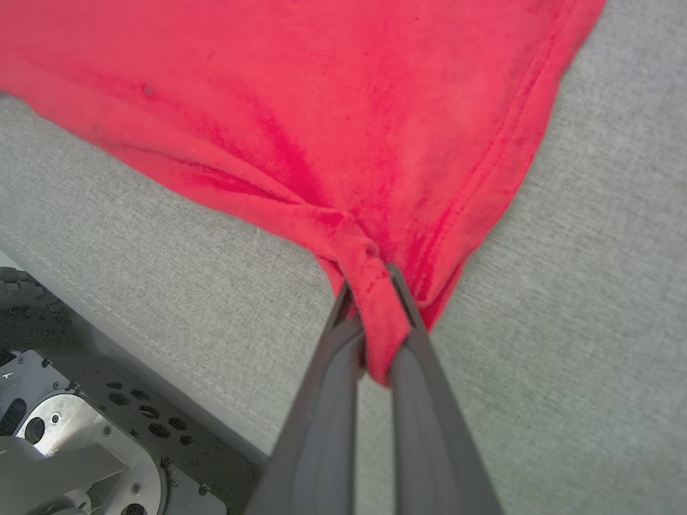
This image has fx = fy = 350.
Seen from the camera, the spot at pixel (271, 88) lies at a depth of 6 inches.
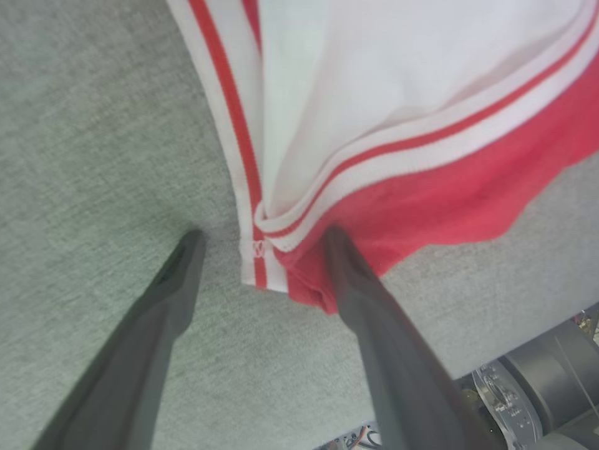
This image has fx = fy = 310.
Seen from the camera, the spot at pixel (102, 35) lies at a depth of 3 inches.
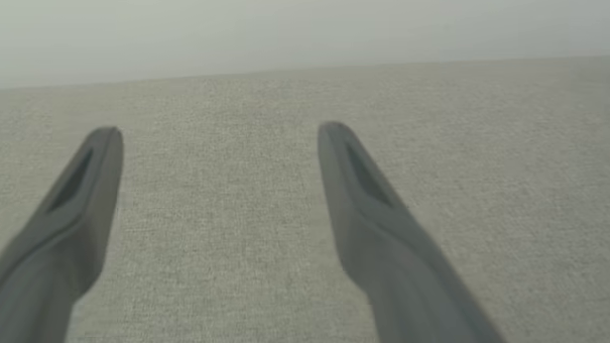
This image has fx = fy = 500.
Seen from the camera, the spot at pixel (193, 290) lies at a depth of 9 inches.
